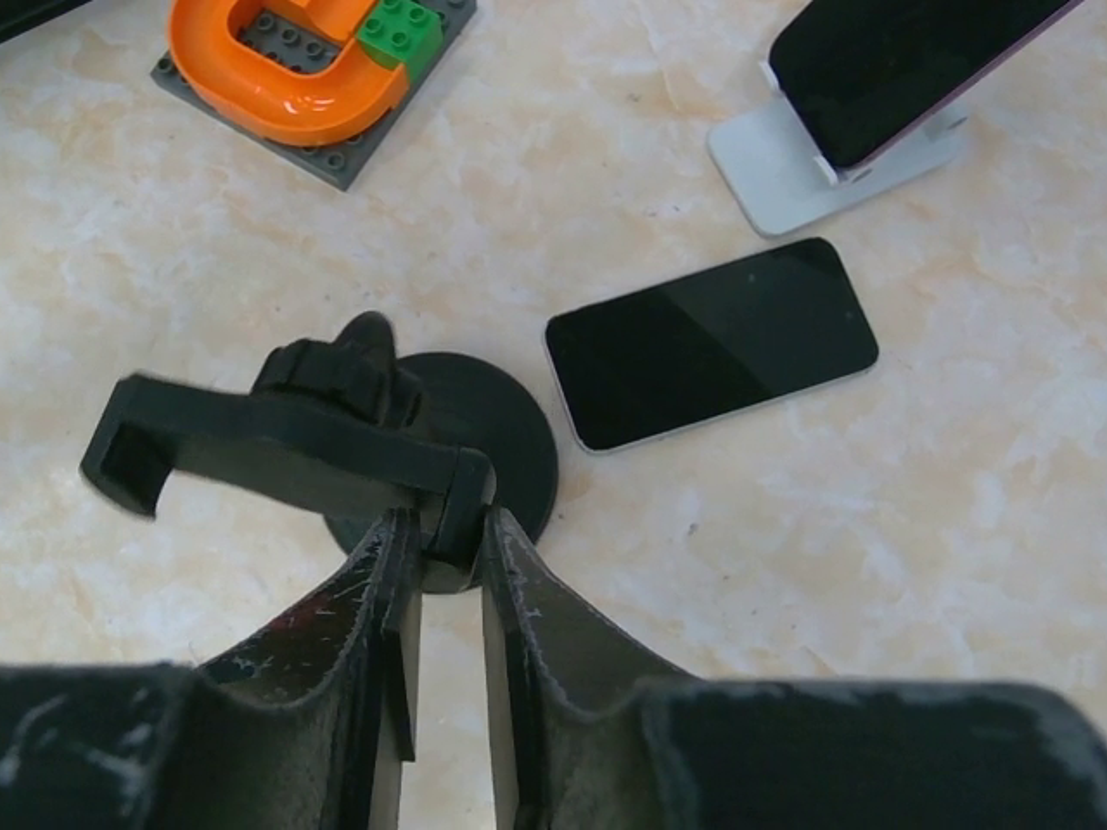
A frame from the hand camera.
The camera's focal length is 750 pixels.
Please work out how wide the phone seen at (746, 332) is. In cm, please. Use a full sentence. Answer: The phone seen at (746, 332) is roughly 7 cm across.
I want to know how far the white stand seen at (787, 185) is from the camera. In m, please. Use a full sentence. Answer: The white stand seen at (787, 185) appears at a camera distance of 0.37 m.
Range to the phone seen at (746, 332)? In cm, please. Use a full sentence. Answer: The estimated depth of the phone seen at (746, 332) from the camera is 35 cm.
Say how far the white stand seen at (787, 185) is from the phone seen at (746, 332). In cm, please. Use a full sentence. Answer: distance from the white stand seen at (787, 185) to the phone seen at (746, 332) is roughly 8 cm
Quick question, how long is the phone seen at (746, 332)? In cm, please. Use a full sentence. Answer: The longest side of the phone seen at (746, 332) is approximately 15 cm.
